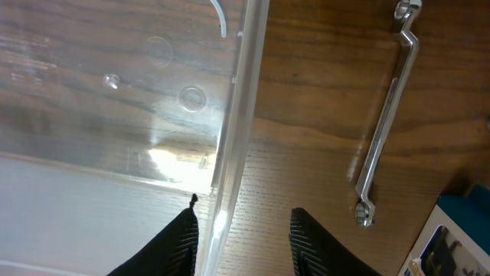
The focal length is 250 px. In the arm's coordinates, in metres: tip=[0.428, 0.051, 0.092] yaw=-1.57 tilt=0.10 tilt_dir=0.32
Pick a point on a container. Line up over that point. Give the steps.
Container: pixel (130, 72)
Where the gripper would land: (247, 138)
Offset right in the image ≈ -0.085 m
Offset up in the image ≈ 0.049 m
Image right, in the arm's axes = (cos(yaw), sin(yaw)) = (cos(-1.57), sin(-1.57)) = (0.001, -1.000)
Image up, in the arm's axes = (-sin(yaw), cos(yaw)) = (1.000, 0.001)
Move = offset right × image right + offset up × image up = -0.085 × (0.001, -1.000) + 0.049 × (1.000, 0.001) = (0.049, 0.085) m
Goal = tip + move = (0.428, 0.051) + (0.049, 0.085) = (0.477, 0.136) m
Length of the move = √(0.049² + 0.085²) = 0.098 m
Lined up before the move (within 0.02 m)? 0.098 ≥ 0.02, so no
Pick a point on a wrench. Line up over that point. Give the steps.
Wrench: pixel (410, 12)
Where the gripper would land: (247, 138)
Offset right in the image ≈ 0.101 m
Offset up in the image ≈ 0.087 m
Image right, in the arm's axes = (cos(yaw), sin(yaw)) = (cos(-1.57), sin(-1.57)) = (0.001, -1.000)
Image up, in the arm's axes = (-sin(yaw), cos(yaw)) = (1.000, 0.001)
Move = offset right × image right + offset up × image up = 0.101 × (0.001, -1.000) + 0.087 × (1.000, 0.001) = (0.087, -0.101) m
Goal = tip + move = (0.428, 0.051) + (0.087, -0.101) = (0.515, -0.050) m
Length of the move = √(0.087² + (-0.101)²) = 0.133 m
Lined up before the move (within 0.02 m)? 0.133 ≥ 0.02, so no
